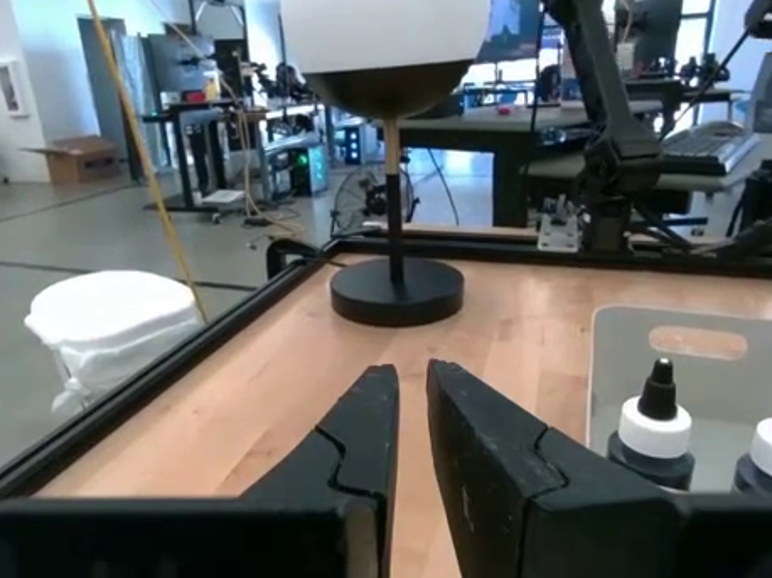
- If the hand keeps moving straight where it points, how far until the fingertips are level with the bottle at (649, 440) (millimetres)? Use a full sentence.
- Counting only the direction the gripper points, the bottle at (649, 440) is ahead of the jaw tips by 99 mm.
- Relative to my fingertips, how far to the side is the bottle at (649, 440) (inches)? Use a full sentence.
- With respect to the gripper tips, the lateral displacement of the bottle at (649, 440) is 4.5 in right.
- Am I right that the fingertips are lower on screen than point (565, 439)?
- No.
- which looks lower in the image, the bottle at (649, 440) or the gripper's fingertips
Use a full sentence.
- The bottle at (649, 440) is lower in the image.
